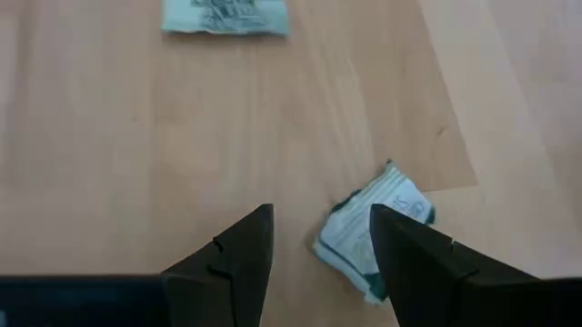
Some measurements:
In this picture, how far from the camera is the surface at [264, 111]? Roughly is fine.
13 centimeters or so.
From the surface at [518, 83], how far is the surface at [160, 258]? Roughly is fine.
Roughly 20 centimeters in a straight line.
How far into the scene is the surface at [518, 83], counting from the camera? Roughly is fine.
The camera is 16 centimeters from the surface at [518, 83].
